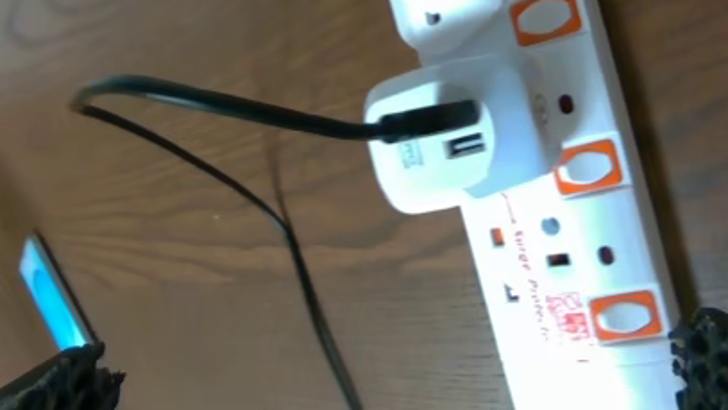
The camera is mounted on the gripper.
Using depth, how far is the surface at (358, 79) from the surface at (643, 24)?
5.2 inches.
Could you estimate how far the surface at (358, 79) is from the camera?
11.2 inches.
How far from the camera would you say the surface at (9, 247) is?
25.4 inches.
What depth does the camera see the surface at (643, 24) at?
7.8 inches.
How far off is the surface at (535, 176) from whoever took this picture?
7.3 inches.
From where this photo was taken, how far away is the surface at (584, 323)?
8.4 inches.
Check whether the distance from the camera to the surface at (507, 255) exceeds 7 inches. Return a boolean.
True
